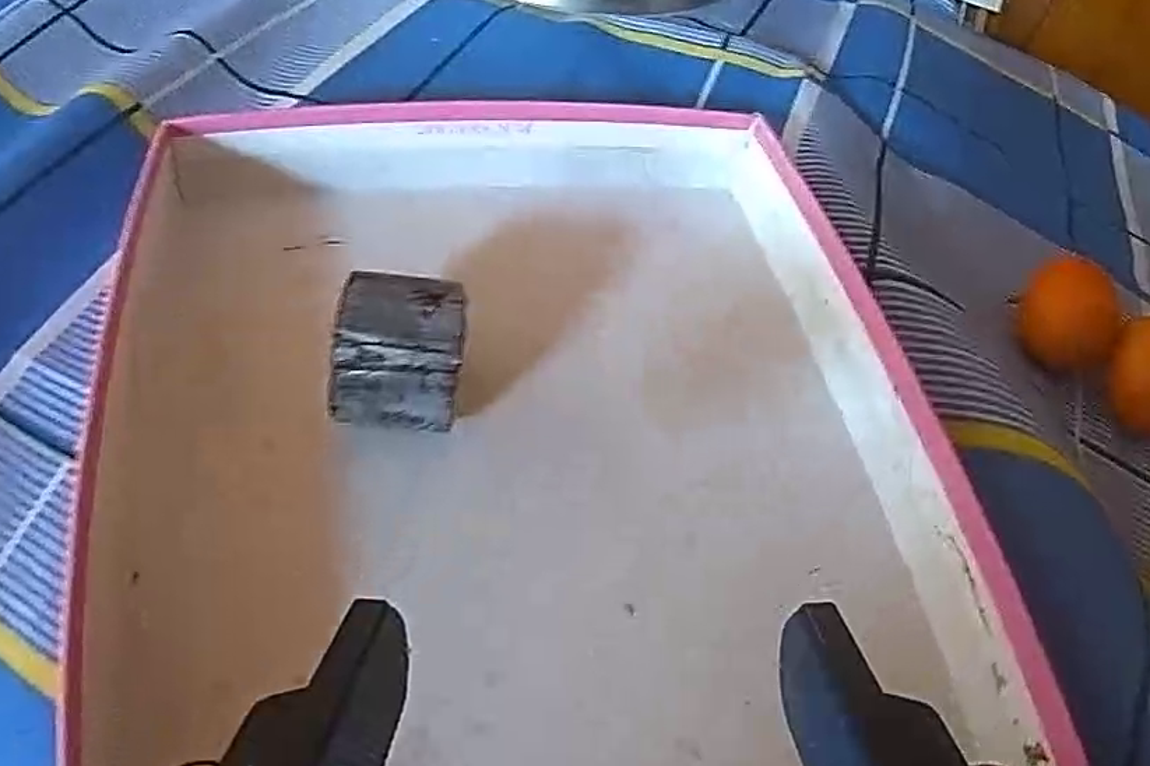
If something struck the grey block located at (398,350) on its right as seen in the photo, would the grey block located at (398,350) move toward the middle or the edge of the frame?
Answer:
the edge
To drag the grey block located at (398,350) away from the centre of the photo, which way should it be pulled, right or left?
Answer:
left
